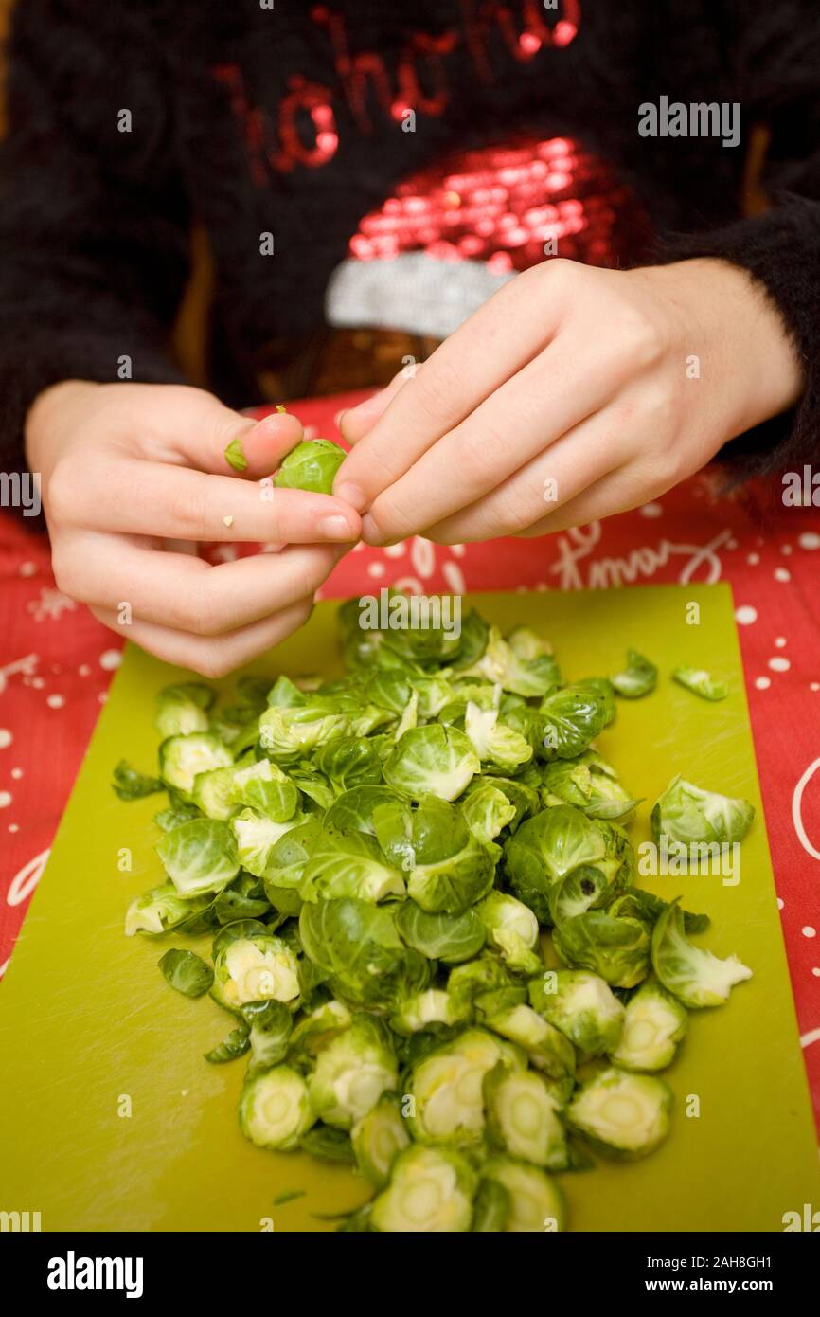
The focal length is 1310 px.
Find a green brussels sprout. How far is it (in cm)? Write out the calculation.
Position in the image: (362, 951)
Edge pixels: (303, 907), (414, 992)
Apparent span = √((414 − 303)² + (992 − 907)²) = 140 px
True span ≈ 3.7 cm
Depth = focal length × true span ÷ apparent span = 1310 × 3.7 ÷ 140 = 34.6 cm
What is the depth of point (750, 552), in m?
0.486
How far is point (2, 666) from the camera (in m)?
0.491
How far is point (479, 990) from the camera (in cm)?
34.9
